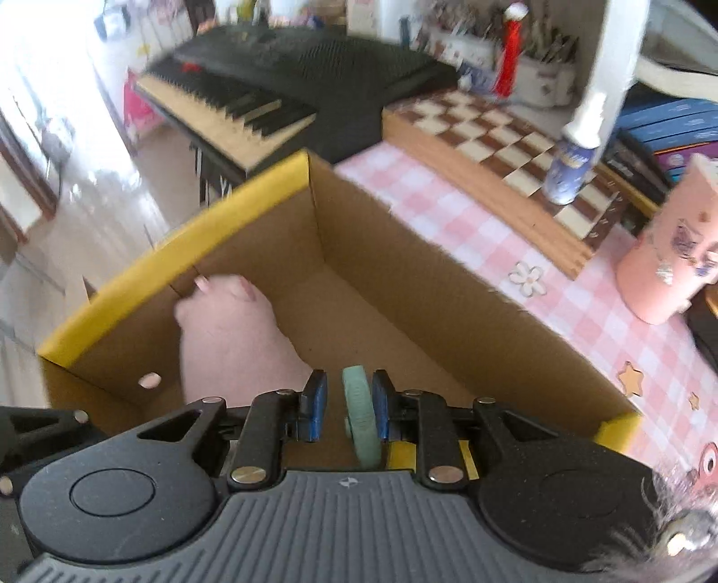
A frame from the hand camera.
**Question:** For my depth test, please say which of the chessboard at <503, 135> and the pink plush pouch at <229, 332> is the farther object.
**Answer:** the chessboard

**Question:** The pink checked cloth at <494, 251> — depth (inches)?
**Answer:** 11.4in

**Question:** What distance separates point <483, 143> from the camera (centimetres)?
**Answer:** 31.1cm

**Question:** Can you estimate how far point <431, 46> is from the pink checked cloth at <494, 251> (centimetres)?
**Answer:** 47.3cm

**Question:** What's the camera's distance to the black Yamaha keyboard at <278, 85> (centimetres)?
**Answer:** 44.9cm

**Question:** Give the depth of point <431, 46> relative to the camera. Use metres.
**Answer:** 0.486m

